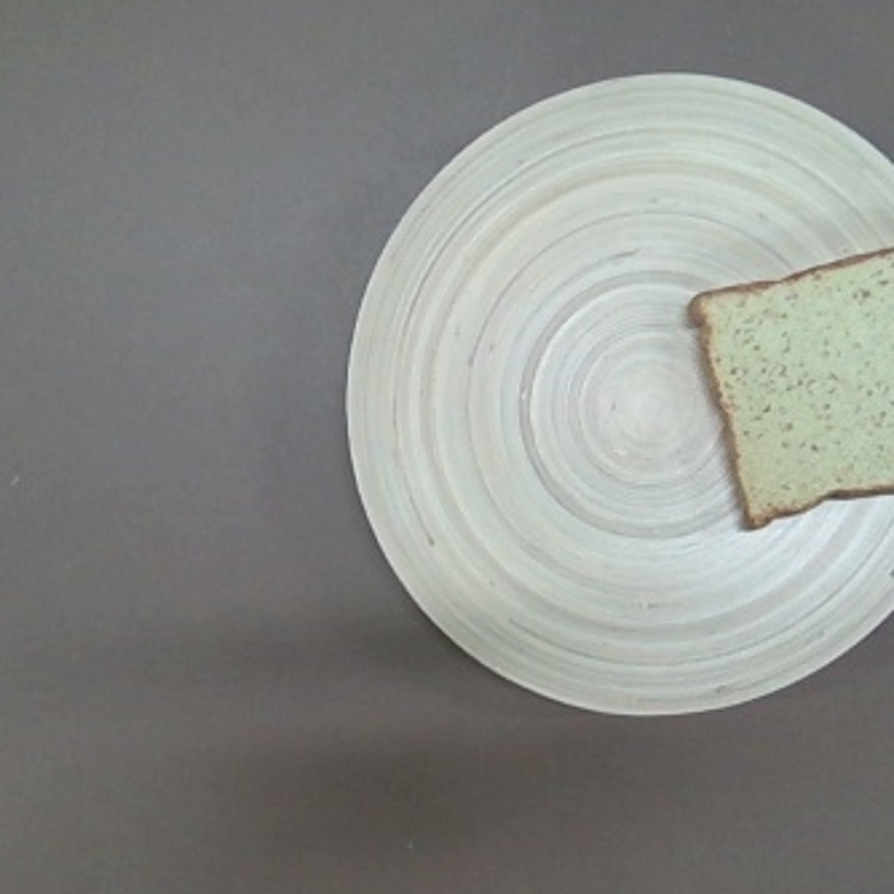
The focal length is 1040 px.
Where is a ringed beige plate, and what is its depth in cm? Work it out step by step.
Position in the image: (539, 448)
Edges: (616, 82), (687, 710)
Size in pixels = √((687 - 616)² + (710 - 82)²) = 632 px
Physical size ≈ 30.0 cm
Depth = focal length × physical size / size in pixels = 1040 × 30.0 / 632 = 49.4 cm
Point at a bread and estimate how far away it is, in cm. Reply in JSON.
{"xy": [871, 373], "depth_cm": 47.7}
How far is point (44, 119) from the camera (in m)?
0.501
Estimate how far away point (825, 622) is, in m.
0.509
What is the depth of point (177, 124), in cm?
50.2
